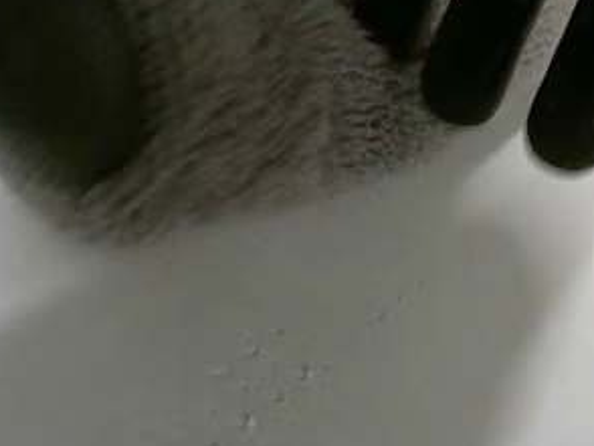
Checking: how far is the spot at pixel (x=471, y=293) from my camera right now, in millimeters?
Answer:
304
Please determine how far apart the spot at pixel (x=312, y=402) and the spot at pixel (x=498, y=249) are. [millimeters]
Answer:
106
Need the farther of the spot at pixel (x=516, y=245) and the spot at pixel (x=219, y=374) from the camera.
Answer:
spot at pixel (x=516, y=245)
how far apart the spot at pixel (x=128, y=384) and the spot at pixel (x=219, y=374)
[millimeters]
Answer:
29
which is deeper the spot at pixel (x=128, y=384) or the spot at pixel (x=498, y=249)
Answer:
spot at pixel (x=498, y=249)
Judging from the image, how far is the spot at pixel (x=479, y=386) from the spot at pixel (x=471, y=293), in millimeters?
Answer:
38
What's the camera depth reading for the spot at pixel (x=479, y=386), in millimeters?
Answer:
282
